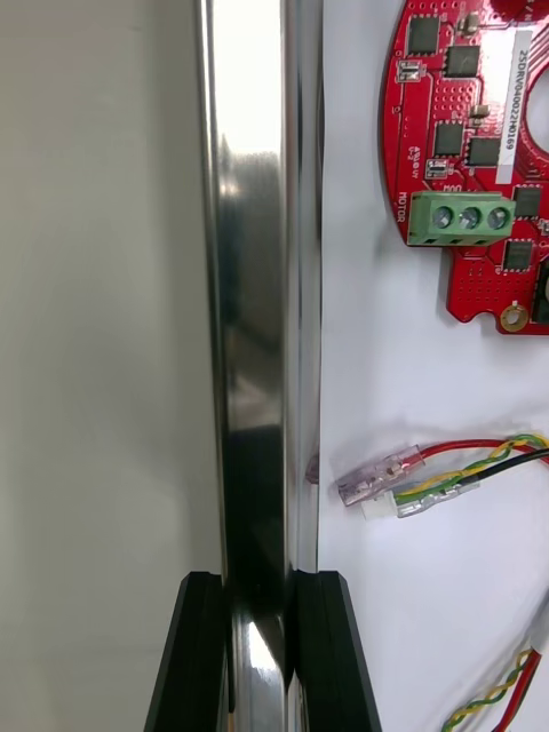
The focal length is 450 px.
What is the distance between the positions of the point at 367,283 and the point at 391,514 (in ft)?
0.21

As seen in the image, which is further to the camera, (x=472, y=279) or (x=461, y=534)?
(x=461, y=534)

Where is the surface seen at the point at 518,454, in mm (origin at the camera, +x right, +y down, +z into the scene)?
(70, 24, 123)

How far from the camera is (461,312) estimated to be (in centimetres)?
10.8

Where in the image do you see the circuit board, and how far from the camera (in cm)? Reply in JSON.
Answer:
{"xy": [474, 148], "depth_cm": 9.8}

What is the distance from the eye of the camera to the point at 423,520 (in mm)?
128

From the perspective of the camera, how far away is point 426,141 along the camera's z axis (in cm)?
9.7

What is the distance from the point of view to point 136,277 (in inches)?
4.07

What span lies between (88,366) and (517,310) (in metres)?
0.10

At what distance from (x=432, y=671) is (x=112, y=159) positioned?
0.18 m

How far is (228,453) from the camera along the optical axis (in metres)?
0.07

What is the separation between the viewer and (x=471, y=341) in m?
0.11

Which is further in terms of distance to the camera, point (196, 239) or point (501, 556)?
point (501, 556)

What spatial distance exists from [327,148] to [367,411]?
0.06m

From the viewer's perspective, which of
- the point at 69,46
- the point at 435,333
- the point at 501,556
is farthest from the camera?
the point at 501,556

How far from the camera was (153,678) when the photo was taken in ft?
0.45

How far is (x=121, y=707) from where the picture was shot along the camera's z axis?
0.14 m

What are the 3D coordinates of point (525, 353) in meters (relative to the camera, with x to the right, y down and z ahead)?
(0.067, -0.003, 0.115)
